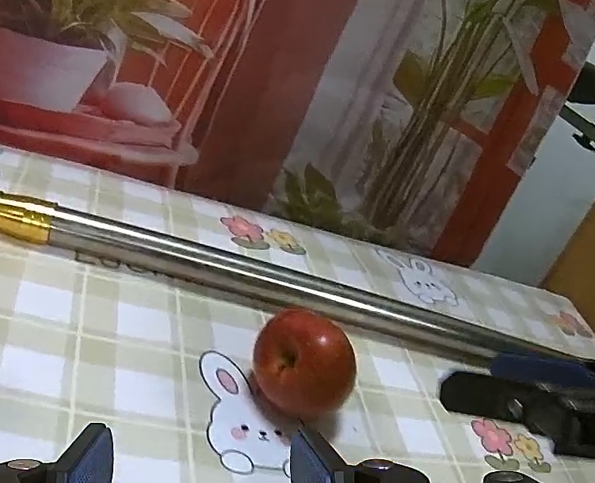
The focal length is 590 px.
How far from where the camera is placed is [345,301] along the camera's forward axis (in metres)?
0.461

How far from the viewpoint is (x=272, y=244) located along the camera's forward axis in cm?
54.1

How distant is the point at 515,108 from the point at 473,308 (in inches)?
14.61

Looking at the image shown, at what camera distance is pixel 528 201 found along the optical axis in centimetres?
122.9

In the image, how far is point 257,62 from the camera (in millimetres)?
693

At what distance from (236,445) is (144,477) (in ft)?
0.205

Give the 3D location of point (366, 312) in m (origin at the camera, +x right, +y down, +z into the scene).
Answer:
(0.055, 0.055, 0.468)

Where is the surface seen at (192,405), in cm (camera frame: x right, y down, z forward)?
(-5.9, 9.4, 32.8)

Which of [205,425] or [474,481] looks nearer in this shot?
[205,425]

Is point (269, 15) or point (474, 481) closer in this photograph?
point (474, 481)

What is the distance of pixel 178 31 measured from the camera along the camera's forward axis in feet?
2.102

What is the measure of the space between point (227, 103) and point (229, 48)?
0.234 feet

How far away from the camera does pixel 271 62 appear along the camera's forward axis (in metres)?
0.699

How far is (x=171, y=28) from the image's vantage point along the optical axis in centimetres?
63.7

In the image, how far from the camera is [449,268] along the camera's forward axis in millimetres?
692

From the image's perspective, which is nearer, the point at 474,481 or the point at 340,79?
the point at 474,481

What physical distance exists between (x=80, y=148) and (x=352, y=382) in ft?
1.588
